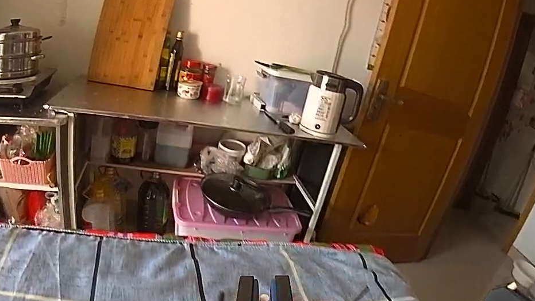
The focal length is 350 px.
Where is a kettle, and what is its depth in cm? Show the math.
Pixel: (323, 112)
Endpoints: (324, 135), (339, 76)
Size in pixels = √((339 - 324)² + (135 - 76)²) = 61 px
True size ≈ 23.2 cm
Depth = focal length · true size / size in pixels = 350 · 23.2 / 61 = 133.1 cm
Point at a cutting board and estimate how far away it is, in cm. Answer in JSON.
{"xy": [134, 16], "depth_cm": 128.2}
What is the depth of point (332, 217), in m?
1.681
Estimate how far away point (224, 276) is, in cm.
55.5
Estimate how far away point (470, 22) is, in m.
1.314
